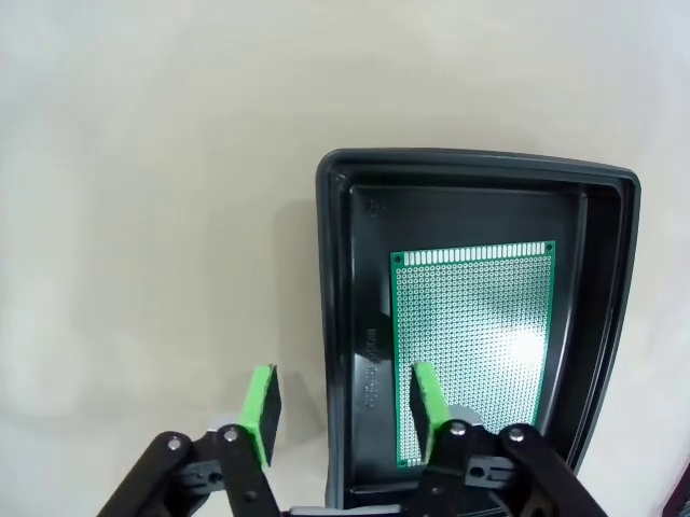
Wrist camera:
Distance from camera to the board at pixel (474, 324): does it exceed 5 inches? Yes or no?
yes
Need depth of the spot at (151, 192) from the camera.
6.1 inches
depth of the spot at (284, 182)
6.2 inches
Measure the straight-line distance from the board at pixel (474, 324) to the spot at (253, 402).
4.2 inches
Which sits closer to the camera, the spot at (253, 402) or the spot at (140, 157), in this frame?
the spot at (253, 402)
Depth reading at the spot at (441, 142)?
6.1 inches
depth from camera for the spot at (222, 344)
6.8 inches
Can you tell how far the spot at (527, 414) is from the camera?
7.5 inches
